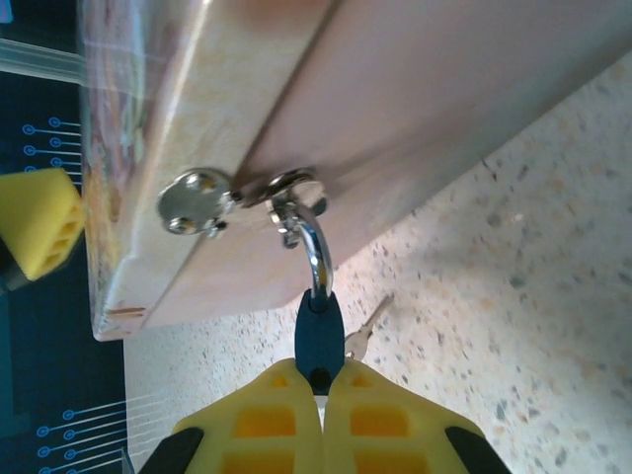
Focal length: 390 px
Input: Is the surface at (289, 419) nearer the camera than the surface at (68, 318) is?
Output: Yes.
Input: Which is nearer to the camera, would you say: the surface at (174, 136) or the surface at (415, 209)?
Output: The surface at (174, 136).
Input: What's the range from the camera to the surface at (403, 118)?
Output: About 7.3cm.
Input: whether the surface at (354, 388) is farther from the viewer than the surface at (418, 186)
Output: No.
Input: dist the surface at (418, 186) to the surface at (403, 118)?
Output: About 3.9cm.
